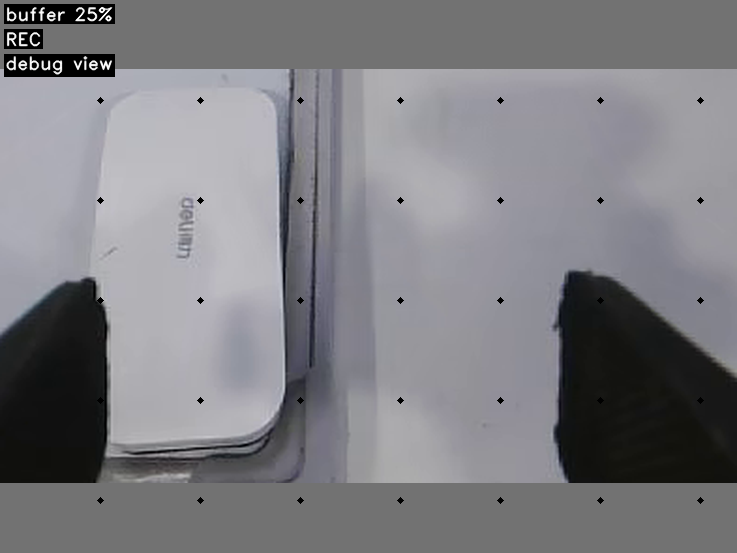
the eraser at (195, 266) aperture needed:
6.0 cm
